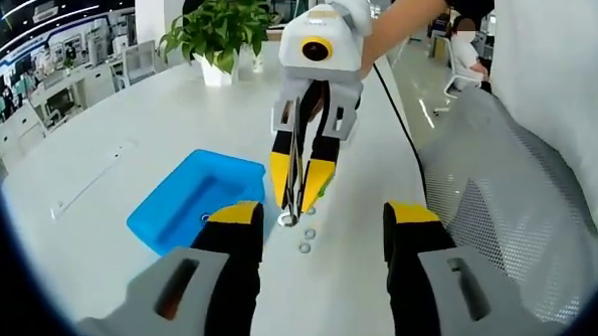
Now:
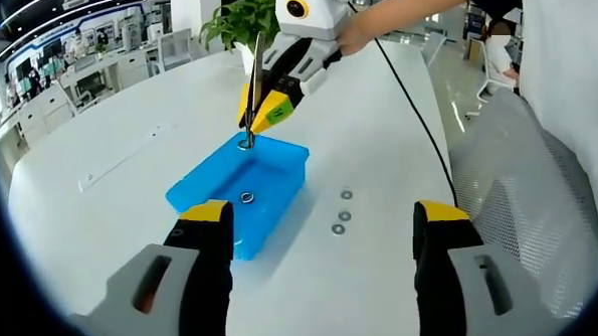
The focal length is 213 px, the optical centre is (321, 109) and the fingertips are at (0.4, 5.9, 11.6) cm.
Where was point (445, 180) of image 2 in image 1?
[419, 182]
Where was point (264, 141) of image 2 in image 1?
[220, 158]
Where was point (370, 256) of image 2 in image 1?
[340, 272]
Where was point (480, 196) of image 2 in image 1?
[457, 195]
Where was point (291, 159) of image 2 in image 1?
[249, 176]
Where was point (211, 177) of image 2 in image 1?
[171, 199]
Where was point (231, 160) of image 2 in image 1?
[190, 179]
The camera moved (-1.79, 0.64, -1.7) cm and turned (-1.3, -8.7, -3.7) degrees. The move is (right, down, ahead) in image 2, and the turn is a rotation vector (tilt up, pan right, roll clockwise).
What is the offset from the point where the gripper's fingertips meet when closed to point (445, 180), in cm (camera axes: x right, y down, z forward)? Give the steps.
In image 1: (419, 182)
Lens distortion: too large to triangulate
Depth ~ 28.5 cm
Right of the camera ~ 19.8 cm
Down from the camera ~ 11.3 cm
From the fingertips = (right, down, depth) - fingertips = (19.8, 11.3, 28.5) - (0.4, 5.9, 11.6) = (19.4, 5.4, 16.9) cm
Between the fingers? no
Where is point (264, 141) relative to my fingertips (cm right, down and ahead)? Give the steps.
In image 1: (220, 158)
Lens distortion: small
Without the rotation = (220, 158) rotated by (1.3, 8.7, 3.7) degrees = (255, 145)
Shift in x = 255 - 264 = -9 px, too small to triangulate
Depth ~ 30.4 cm
Right of the camera ~ -8.4 cm
Down from the camera ~ 4.6 cm
From the fingertips = (right, down, depth) - fingertips = (-8.4, 4.6, 30.4) - (0.4, 5.9, 11.6) = (-8.8, -1.3, 18.8) cm
Between the fingers? no
